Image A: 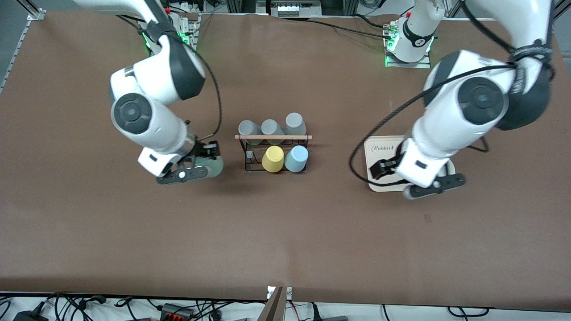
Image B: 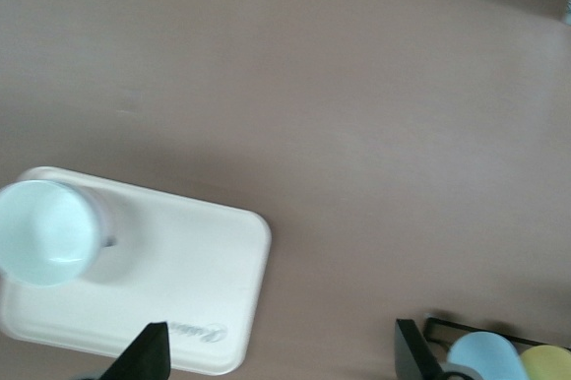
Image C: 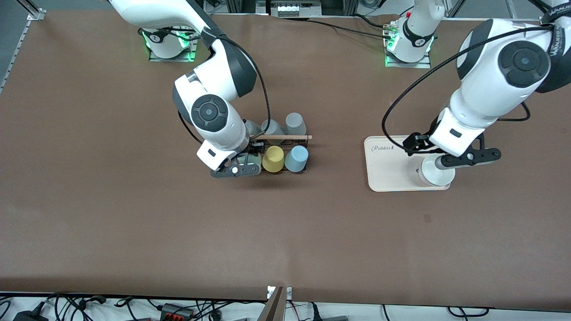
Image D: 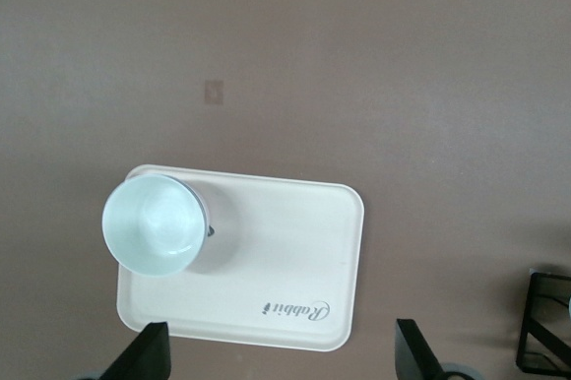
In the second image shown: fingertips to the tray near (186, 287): 0.36 meters
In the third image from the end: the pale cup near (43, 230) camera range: 0.45 meters
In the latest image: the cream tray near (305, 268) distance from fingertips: 0.33 meters
